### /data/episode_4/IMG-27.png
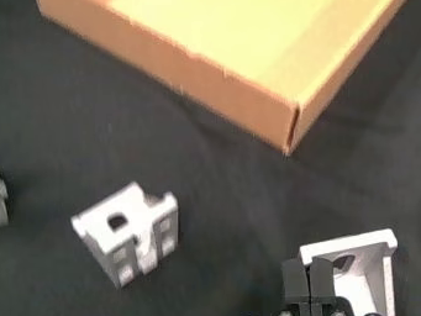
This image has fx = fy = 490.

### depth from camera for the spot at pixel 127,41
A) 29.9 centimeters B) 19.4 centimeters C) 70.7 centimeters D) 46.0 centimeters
A) 29.9 centimeters

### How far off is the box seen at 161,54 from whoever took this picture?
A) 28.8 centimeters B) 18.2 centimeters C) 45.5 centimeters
A) 28.8 centimeters

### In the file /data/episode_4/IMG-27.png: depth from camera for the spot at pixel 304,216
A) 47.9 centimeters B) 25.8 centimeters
B) 25.8 centimeters

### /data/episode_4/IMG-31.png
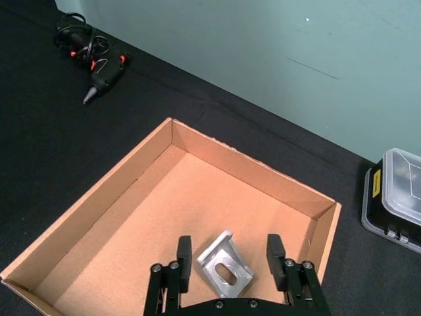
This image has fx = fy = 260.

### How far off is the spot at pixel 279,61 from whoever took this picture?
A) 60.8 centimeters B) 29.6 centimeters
A) 60.8 centimeters

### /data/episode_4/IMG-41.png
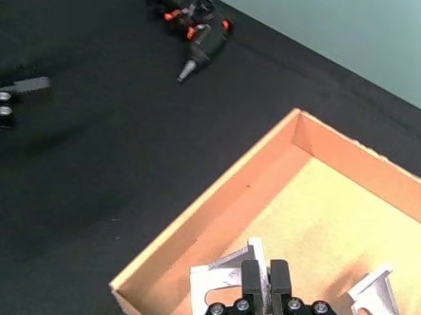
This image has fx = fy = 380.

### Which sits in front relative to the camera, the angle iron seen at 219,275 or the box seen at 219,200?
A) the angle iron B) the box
A) the angle iron

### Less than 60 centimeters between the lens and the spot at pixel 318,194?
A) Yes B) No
A) Yes

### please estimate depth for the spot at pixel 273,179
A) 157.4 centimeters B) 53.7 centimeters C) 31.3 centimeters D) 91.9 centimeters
C) 31.3 centimeters

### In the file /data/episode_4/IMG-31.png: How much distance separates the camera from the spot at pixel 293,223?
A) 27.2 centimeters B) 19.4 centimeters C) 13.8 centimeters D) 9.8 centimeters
A) 27.2 centimeters

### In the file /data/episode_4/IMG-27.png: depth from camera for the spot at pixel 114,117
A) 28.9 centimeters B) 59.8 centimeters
A) 28.9 centimeters

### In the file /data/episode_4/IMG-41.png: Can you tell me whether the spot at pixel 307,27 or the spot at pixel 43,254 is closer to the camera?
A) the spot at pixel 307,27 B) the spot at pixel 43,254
B) the spot at pixel 43,254

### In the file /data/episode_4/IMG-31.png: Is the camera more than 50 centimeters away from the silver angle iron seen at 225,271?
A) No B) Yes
A) No

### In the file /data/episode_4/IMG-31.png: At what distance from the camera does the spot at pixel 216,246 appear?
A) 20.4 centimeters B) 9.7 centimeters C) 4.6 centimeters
A) 20.4 centimeters

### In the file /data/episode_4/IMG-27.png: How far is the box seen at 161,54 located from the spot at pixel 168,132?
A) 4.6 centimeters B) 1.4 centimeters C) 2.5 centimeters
A) 4.6 centimeters

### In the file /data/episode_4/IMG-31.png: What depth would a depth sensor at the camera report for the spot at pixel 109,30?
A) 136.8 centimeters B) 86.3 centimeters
B) 86.3 centimeters

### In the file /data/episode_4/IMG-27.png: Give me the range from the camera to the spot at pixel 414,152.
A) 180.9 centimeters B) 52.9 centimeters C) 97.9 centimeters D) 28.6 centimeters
D) 28.6 centimeters

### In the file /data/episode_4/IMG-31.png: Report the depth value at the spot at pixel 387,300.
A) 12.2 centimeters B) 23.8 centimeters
B) 23.8 centimeters

